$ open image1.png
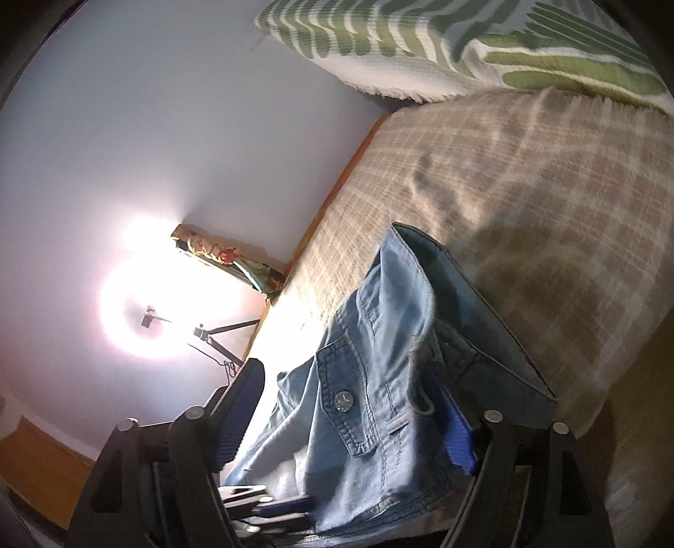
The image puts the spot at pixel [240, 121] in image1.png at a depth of 50 cm.
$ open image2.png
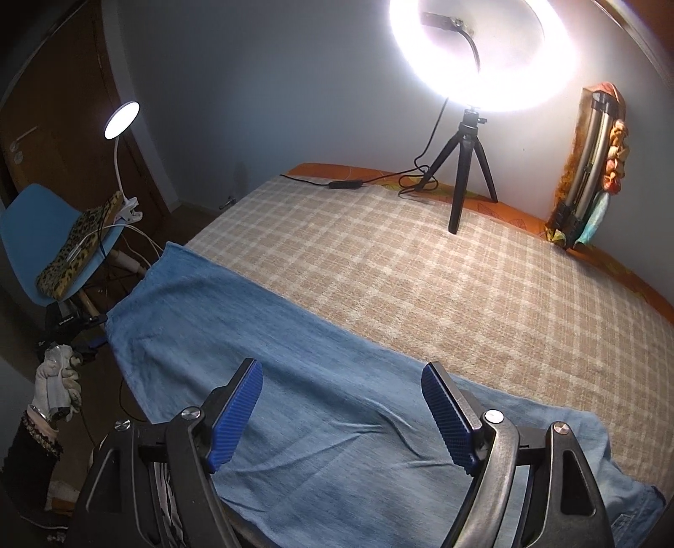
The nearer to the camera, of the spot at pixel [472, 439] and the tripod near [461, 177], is the spot at pixel [472, 439].
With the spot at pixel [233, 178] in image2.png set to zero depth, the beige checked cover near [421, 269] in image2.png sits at -59 cm.
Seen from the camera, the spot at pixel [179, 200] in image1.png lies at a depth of 56 cm.
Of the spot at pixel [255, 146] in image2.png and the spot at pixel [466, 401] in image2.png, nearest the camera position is the spot at pixel [466, 401] in image2.png.
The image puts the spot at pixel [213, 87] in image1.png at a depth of 43 cm.
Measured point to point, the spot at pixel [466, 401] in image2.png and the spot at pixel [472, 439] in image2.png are 2 cm apart.
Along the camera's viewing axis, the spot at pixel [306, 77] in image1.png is 48 cm out.
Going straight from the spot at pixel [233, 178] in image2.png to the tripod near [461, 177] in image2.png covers 89 cm.
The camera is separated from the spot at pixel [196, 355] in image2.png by 29 cm.
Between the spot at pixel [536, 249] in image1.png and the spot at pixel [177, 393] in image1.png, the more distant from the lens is the spot at pixel [177, 393] in image1.png.
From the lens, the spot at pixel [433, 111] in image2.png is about 38 cm away.
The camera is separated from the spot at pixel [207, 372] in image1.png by 79 cm.
